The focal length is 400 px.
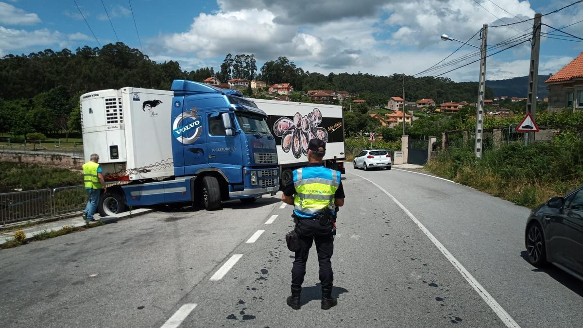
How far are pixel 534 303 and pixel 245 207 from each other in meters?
8.90

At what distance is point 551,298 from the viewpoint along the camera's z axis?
15.3 feet

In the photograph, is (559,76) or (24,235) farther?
(559,76)

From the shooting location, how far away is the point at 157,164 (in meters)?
11.8

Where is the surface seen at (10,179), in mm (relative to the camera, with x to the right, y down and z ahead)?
(-31969, 1771, 45375)

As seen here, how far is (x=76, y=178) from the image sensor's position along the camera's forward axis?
46375 mm

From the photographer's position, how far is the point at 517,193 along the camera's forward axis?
13.9m

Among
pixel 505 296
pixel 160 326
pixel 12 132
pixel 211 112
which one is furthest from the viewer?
pixel 12 132

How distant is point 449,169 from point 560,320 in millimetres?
19546

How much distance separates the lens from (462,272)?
18.3 ft

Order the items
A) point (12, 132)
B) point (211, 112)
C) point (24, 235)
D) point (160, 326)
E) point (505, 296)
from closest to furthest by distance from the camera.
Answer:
point (160, 326)
point (505, 296)
point (24, 235)
point (211, 112)
point (12, 132)

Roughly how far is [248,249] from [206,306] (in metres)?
2.55

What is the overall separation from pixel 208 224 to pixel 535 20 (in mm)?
15633

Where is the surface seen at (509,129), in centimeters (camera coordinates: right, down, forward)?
(1057, -167, 1927)

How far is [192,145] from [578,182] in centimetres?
1228

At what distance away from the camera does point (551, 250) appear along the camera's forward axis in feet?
17.8

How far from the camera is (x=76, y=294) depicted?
190 inches

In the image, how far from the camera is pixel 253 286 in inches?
195

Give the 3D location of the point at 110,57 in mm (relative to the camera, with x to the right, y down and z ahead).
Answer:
(-27411, -16146, 60156)

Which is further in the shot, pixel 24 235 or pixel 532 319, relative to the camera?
pixel 24 235

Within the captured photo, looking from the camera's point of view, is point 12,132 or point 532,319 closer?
point 532,319

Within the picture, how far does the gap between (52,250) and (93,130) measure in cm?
479

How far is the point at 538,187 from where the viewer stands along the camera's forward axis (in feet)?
44.1
